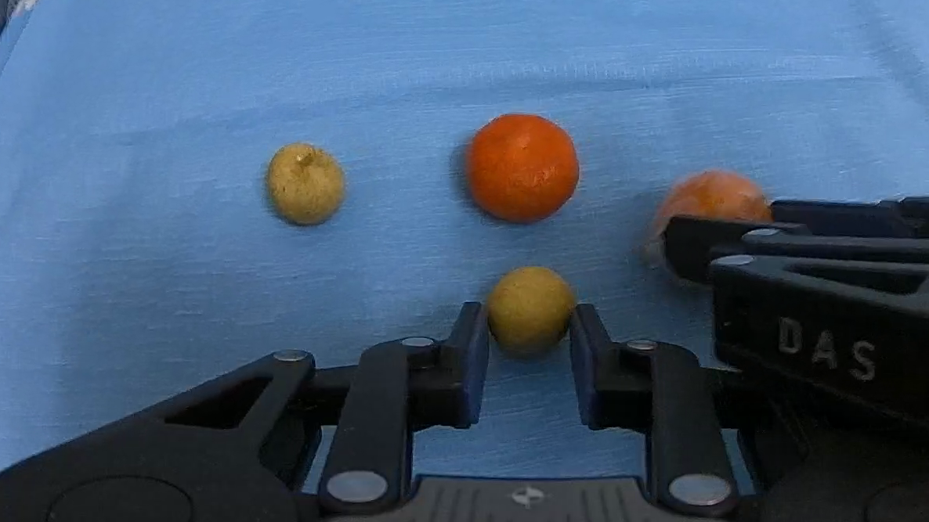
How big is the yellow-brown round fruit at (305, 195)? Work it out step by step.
Real span ≈ 2.7 cm
Edges: (305, 143), (305, 225)
Span in pixels = 225 − 143 = 82 px
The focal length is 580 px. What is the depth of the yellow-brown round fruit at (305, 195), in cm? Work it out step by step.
Distance = focal length × real span / span in pixels = 580 × 2.7 / 82 = 19.1 cm
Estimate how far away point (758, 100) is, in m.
0.235
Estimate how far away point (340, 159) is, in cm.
20.4
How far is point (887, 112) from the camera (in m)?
0.238
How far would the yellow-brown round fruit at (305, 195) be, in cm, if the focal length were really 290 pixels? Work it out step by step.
Distance = focal length × real span / span in pixels = 290 × 2.7 / 82 = 9.5 cm
